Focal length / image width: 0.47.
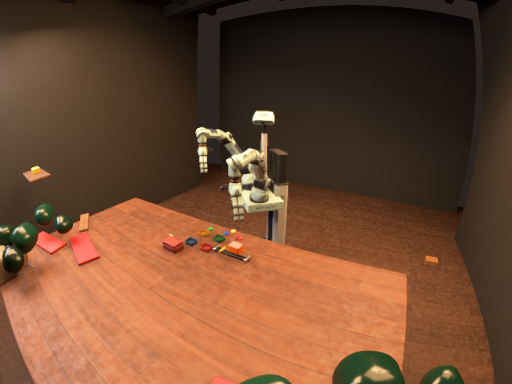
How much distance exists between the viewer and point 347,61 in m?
4.061

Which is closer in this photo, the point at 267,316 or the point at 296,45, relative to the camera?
the point at 267,316

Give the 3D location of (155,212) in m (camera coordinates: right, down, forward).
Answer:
(-0.921, 0.188, 2.080)

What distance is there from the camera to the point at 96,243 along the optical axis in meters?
1.527

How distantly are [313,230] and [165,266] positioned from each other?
8.149 ft

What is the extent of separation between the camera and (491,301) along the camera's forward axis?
140.2cm

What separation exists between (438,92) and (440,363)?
4360mm

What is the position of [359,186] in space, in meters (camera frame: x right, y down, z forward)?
(2.166, -0.115, 4.746)

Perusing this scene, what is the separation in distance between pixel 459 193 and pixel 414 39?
3.142m

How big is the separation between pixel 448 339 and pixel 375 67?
4.488 metres

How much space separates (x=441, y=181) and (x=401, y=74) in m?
2.226

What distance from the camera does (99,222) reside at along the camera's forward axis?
184.0cm

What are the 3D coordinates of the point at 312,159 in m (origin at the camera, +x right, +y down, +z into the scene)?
(1.220, -0.702, 5.094)

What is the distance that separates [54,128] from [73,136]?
321mm

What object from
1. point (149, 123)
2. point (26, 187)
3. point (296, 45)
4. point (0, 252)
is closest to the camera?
point (0, 252)

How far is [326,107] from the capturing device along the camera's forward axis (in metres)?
4.590

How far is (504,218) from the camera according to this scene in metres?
1.549

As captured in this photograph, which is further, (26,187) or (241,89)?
(241,89)

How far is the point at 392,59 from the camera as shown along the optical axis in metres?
3.610

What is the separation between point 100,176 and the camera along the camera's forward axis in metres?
3.113

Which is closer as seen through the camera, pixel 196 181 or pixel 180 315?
pixel 180 315

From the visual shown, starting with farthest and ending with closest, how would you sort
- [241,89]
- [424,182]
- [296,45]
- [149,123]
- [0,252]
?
[241,89] > [296,45] > [424,182] > [149,123] > [0,252]

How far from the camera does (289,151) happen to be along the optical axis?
17.399 feet
